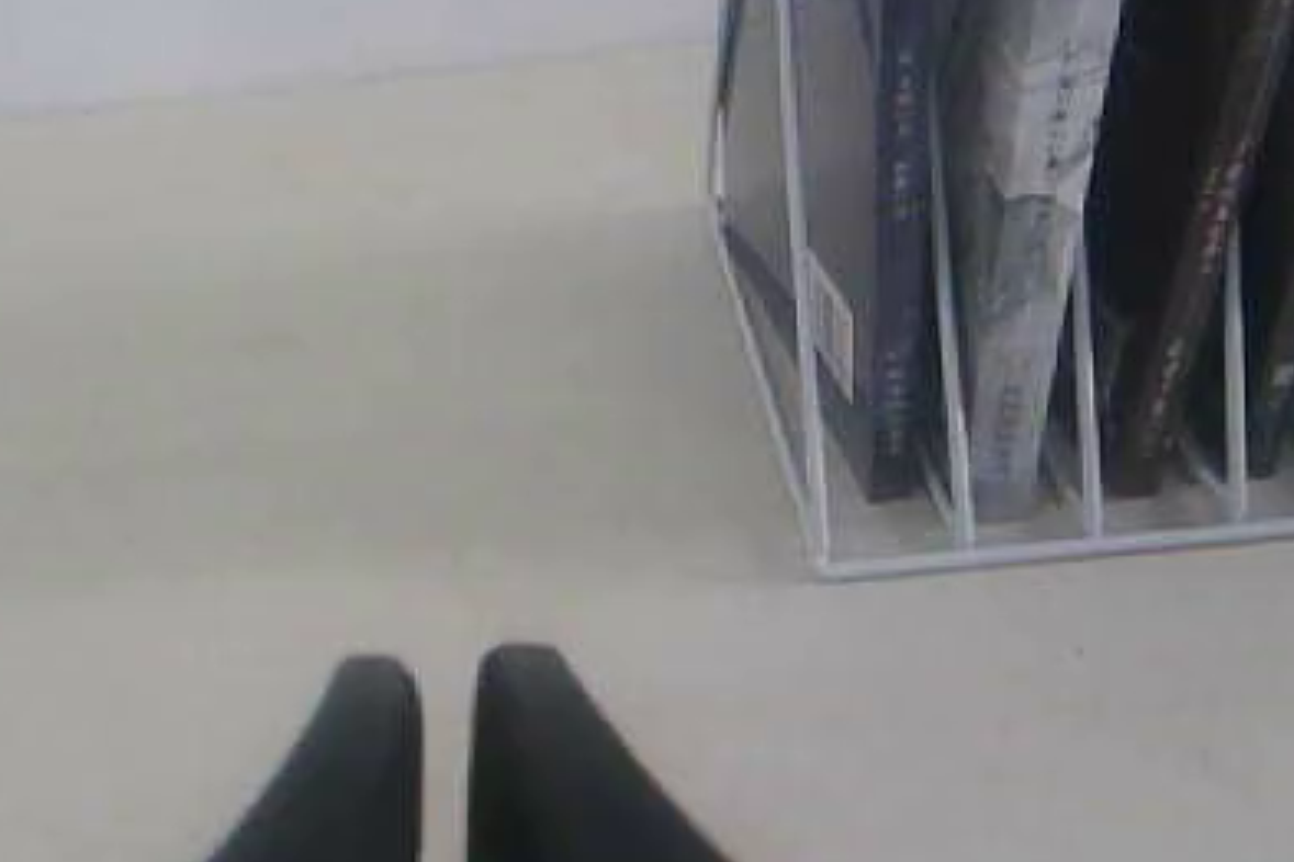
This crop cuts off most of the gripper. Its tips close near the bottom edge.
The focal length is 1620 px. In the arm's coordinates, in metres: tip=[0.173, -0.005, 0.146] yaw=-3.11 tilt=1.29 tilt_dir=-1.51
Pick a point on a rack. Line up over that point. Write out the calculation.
Rack: pixel (1111, 534)
Where the gripper would land: below the picture
Gap right in the picture ≈ 0.142 m
Gap up in the picture ≈ 0.223 m
Picture right, in the arm's axes = (cos(yaw), sin(yaw)) = (cos(-3.11), sin(-3.11)) = (-1.000, -0.032)
Picture up, in the arm's axes = (-sin(yaw), cos(yaw)) = (0.032, -1.000)
Move = gap right × picture right + gap up × picture up = 0.142 × (-1.000, -0.032) + 0.223 × (0.032, -1.000) = (-0.135, -0.228) m
Target = tip + move = (0.173, -0.005) + (-0.135, -0.228) = (0.038, -0.233) m
Length of the move = √((-0.135)² + (-0.228)²) = 0.265 m
Lined up before moving (within 0.02 m)? 0.265 ≥ 0.02, so no
